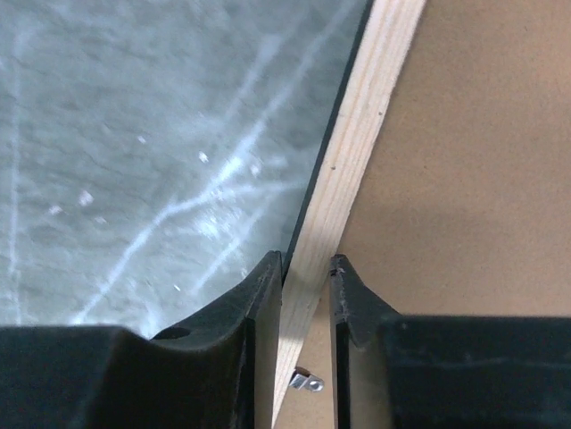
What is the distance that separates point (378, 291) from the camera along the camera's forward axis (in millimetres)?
163

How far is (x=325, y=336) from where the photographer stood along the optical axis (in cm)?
16.8

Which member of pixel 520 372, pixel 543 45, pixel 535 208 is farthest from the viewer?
pixel 535 208

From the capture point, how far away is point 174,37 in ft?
0.448

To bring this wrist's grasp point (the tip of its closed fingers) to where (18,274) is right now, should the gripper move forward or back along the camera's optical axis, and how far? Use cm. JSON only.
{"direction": "forward", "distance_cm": 2.0}

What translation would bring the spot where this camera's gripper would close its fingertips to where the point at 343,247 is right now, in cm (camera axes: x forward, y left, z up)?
(0.8, -1.4, 0.5)

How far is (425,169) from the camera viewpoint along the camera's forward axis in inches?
5.71

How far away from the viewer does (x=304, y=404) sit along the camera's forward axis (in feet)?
0.593

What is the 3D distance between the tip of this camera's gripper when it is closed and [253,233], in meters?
0.026

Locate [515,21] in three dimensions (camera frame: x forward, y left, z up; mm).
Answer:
(127, -81, 68)

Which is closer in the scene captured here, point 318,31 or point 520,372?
point 520,372

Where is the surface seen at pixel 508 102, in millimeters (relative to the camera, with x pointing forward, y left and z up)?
(136, -83, 42)

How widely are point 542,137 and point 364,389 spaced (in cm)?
13.8

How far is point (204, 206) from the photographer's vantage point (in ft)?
0.514

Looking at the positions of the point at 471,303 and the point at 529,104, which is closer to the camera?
the point at 529,104

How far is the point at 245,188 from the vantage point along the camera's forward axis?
0.154 metres

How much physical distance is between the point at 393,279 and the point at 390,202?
0.113 feet

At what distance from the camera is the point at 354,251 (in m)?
0.157

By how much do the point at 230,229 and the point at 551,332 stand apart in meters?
0.136

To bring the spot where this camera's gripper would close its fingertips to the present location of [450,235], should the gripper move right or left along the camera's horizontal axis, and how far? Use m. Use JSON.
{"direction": "right", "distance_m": 0.059}

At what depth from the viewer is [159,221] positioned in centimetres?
15.9

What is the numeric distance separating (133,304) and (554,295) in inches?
7.31

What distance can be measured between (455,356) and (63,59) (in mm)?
156

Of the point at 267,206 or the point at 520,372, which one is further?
the point at 267,206

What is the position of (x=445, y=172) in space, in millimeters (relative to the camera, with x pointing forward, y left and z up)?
(145, -62, 16)

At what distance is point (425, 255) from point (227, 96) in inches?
3.94

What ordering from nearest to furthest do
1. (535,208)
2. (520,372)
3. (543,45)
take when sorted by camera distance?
(520,372)
(543,45)
(535,208)
